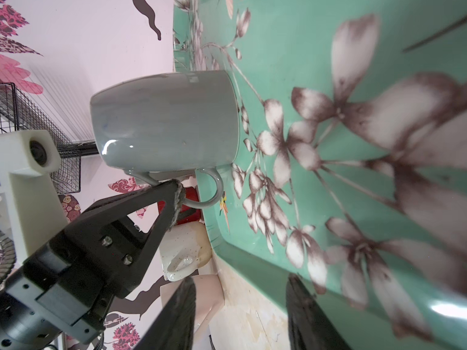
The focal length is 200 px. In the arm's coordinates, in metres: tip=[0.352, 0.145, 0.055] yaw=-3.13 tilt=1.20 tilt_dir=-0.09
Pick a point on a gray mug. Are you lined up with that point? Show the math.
Gray mug: pixel (165, 120)
Going straight down, the gripper lands at: (314, 262)
Gap right in the picture ≈ -0.094 m
Gap up in the picture ≈ 0.060 m
Picture right, in the arm's axes = (cos(yaw), sin(yaw)) = (cos(-3.13), sin(-3.13)) = (-1.000, -0.012)
Picture up, in the arm's axes = (-sin(yaw), cos(yaw)) = (0.012, -1.000)
Move = gap right × picture right + gap up × picture up = -0.094 × (-1.000, -0.012) + 0.060 × (0.012, -1.000) = (0.095, -0.059) m
Goal = tip + move = (0.352, 0.145) + (0.095, -0.059) = (0.447, 0.086) m
Distance to move = √(0.095² + (-0.059)²) = 0.112 m
Lined up (within 0.02 m)? 0.112 ≥ 0.02, so no
